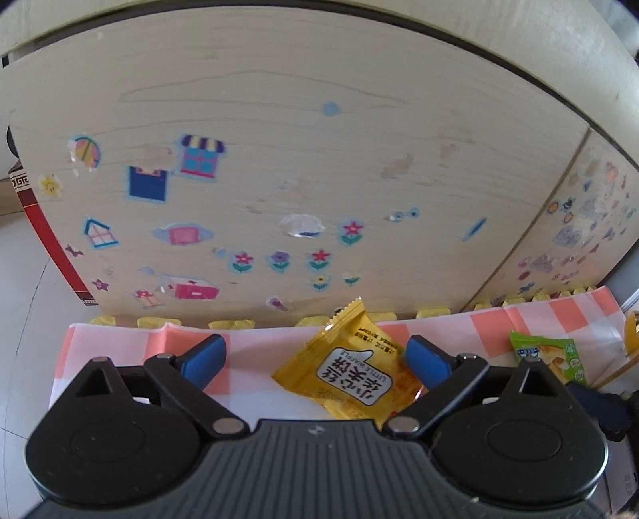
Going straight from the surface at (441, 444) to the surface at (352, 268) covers 108 mm.
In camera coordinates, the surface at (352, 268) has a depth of 153 mm.
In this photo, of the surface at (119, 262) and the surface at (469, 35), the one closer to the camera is the surface at (469, 35).
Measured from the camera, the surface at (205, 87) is 75 mm away.
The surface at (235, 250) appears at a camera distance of 132 mm.
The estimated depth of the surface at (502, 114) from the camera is 89 mm.
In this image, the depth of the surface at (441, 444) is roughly 52 mm.
